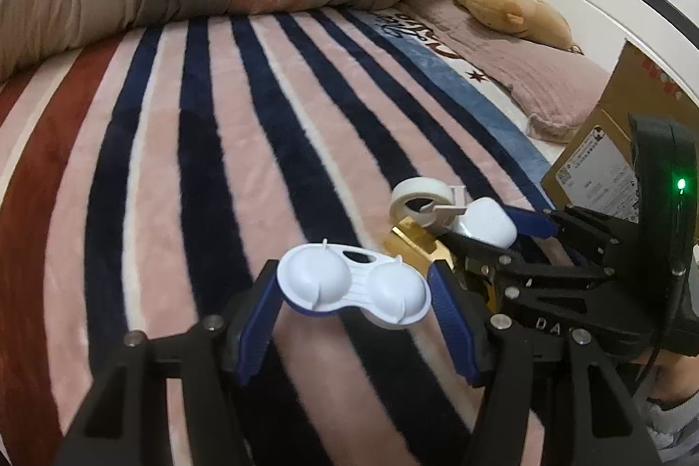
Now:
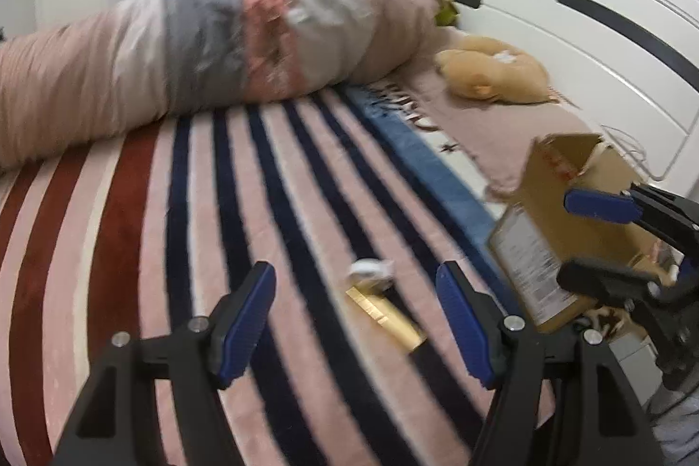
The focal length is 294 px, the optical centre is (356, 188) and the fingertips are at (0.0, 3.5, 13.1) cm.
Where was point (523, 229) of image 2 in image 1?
[604, 159]
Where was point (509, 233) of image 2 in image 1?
[580, 167]
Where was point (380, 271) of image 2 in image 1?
[446, 197]
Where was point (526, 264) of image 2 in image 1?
[607, 204]
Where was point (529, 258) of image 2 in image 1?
[613, 196]
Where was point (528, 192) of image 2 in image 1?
[610, 117]
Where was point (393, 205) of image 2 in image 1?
[430, 123]
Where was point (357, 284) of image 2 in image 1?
[402, 223]
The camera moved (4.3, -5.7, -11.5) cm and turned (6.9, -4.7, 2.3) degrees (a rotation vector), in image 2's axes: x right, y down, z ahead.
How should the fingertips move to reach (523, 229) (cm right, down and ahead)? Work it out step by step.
Same point in image 1: (604, 159)
Lens distortion: too large to triangulate
Depth by eye ≈ 28.3 cm
Right of the camera ≈ 18.3 cm
Down from the camera ≈ 4.5 cm
From the fingertips = (right, down, depth) − fingertips = (18.3, 4.5, 28.3) − (0.0, 3.5, 13.1) = (18.3, 1.0, 15.2) cm
Between the fingers? no
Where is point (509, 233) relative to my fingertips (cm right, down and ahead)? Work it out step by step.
Same point in image 1: (580, 167)
Lens distortion: too large to triangulate
Depth by eye ≈ 30.8 cm
Right of the camera ≈ 17.9 cm
Down from the camera ≈ 5.3 cm
From the fingertips = (right, down, depth) − fingertips = (17.9, 5.3, 30.8) − (0.0, 3.5, 13.1) = (17.9, 1.8, 17.7) cm
Between the fingers? no
